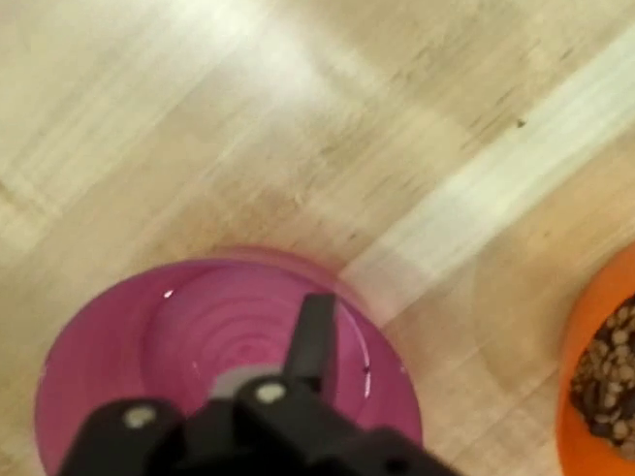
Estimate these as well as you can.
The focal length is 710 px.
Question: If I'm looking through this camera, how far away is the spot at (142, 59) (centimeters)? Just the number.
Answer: 23.7

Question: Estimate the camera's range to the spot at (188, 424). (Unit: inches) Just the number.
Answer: 4.6

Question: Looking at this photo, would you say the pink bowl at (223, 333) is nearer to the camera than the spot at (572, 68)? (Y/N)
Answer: N

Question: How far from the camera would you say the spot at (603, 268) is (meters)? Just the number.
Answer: 0.241

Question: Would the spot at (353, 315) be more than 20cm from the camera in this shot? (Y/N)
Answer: Y

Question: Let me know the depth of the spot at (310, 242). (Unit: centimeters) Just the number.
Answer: 25.1

